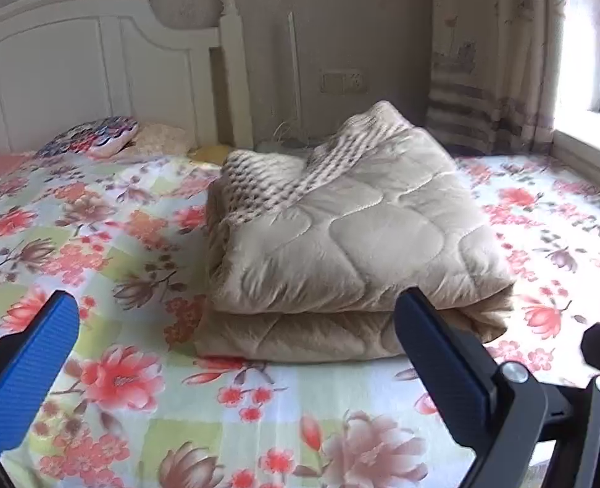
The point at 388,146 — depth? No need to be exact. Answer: around 39 cm
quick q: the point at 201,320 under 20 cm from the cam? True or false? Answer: false
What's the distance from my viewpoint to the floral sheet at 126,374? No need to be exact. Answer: around 30 cm
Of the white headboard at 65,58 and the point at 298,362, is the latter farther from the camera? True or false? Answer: false
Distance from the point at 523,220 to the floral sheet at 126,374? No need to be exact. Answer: around 55 cm
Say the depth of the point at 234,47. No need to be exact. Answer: around 115 cm
